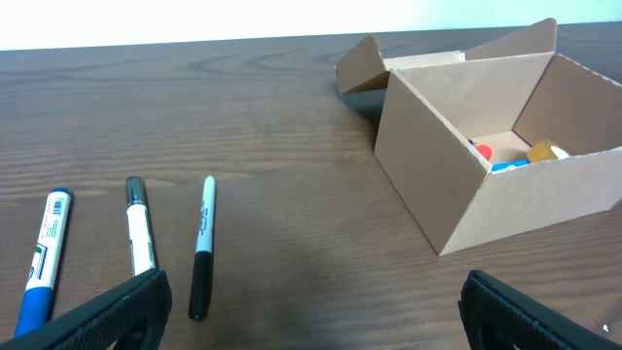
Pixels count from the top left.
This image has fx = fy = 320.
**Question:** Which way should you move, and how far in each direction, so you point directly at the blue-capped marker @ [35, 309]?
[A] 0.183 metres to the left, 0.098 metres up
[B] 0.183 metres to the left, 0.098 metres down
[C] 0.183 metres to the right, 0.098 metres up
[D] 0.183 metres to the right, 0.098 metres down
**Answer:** [B]

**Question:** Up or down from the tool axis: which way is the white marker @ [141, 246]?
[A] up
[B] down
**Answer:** [B]

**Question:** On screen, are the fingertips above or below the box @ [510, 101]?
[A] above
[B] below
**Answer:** [B]

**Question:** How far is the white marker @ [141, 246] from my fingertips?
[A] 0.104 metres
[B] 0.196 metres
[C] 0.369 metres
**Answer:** [B]

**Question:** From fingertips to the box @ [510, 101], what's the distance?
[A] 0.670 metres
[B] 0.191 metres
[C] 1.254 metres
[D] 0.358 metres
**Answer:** [D]

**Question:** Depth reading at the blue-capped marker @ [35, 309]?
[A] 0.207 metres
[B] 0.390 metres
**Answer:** [A]

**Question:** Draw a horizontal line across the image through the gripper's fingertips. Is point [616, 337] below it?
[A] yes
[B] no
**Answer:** [A]

